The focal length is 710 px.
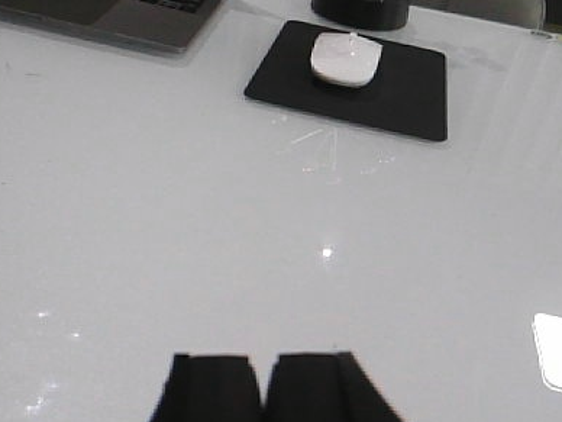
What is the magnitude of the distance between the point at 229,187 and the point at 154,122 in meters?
0.095

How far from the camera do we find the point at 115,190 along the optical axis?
0.428 metres

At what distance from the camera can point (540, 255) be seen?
1.482 ft

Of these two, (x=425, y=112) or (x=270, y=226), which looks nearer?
(x=270, y=226)

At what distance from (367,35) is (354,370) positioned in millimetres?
681

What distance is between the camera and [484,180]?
1.713ft

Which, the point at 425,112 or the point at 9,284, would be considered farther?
the point at 425,112

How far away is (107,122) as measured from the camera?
19.54 inches

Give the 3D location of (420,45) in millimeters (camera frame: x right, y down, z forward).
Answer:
(145, -171, 751)

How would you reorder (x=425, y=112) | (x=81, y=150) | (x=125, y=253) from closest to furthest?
1. (x=125, y=253)
2. (x=81, y=150)
3. (x=425, y=112)

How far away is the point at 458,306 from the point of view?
0.394 meters

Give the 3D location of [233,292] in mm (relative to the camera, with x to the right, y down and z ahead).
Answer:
(-25, 42, 371)

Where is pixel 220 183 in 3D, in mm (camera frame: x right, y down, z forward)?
(-39, -18, 457)

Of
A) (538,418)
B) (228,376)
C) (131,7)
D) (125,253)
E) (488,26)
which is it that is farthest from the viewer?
(488,26)

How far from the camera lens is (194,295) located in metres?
0.363

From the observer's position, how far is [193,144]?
49.2cm

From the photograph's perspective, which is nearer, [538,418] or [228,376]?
[228,376]

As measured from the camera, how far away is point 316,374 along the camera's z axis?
0.108 meters

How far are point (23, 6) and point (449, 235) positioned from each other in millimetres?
422

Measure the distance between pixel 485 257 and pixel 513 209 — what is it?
0.071m

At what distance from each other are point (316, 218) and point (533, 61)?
43.6cm

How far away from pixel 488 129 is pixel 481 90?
8.4 cm

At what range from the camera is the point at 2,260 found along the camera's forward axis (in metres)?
0.358
